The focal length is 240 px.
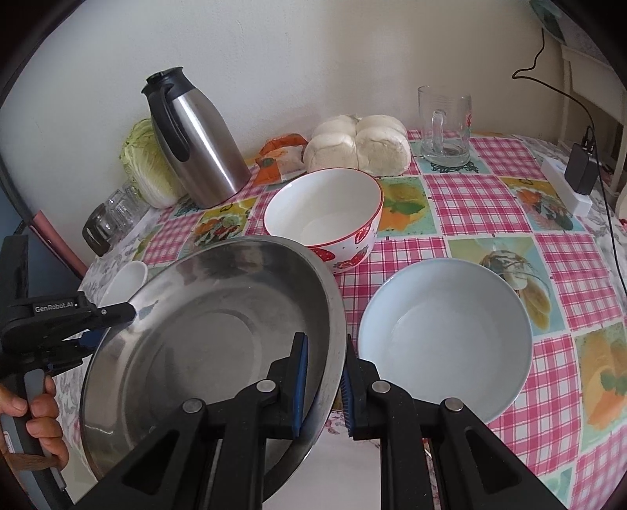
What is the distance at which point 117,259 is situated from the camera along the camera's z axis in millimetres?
429

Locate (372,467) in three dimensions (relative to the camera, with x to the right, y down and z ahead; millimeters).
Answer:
(37, 131, 125)

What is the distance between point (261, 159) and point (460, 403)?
411mm

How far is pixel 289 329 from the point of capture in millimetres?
157

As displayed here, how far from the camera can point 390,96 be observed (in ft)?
1.230

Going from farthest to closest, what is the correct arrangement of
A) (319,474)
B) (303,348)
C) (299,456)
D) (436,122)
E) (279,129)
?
(279,129)
(436,122)
(319,474)
(303,348)
(299,456)

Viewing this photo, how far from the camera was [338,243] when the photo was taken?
0.181 metres

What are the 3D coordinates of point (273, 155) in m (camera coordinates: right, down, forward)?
(-0.072, -0.197, 0.351)

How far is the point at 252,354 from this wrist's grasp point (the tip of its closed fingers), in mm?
57

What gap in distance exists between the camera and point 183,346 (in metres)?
0.174

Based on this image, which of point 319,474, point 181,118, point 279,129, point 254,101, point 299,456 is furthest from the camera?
point 279,129

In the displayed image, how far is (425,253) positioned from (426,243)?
1.4 centimetres

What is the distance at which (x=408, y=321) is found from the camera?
0.162 metres

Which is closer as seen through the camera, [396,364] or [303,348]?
[303,348]

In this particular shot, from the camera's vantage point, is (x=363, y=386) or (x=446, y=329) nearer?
(x=363, y=386)

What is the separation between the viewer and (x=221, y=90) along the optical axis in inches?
14.72

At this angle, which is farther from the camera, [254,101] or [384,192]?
[254,101]

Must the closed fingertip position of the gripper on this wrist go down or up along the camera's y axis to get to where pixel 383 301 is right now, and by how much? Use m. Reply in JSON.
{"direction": "up", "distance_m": 0.020}

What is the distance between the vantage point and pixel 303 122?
1.471 ft

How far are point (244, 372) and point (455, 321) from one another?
15.3cm

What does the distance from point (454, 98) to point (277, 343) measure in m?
0.347

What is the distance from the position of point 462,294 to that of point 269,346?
14.2cm

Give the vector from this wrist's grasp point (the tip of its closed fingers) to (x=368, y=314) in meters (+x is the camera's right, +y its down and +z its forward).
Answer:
(0.030, -0.013, 0.017)

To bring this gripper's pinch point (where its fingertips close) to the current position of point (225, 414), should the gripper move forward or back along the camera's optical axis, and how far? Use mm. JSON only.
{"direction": "back", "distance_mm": 62}

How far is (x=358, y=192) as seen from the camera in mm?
239

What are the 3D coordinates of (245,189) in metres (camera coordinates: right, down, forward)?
(-0.130, -0.158, 0.403)

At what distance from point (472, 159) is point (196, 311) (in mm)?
437
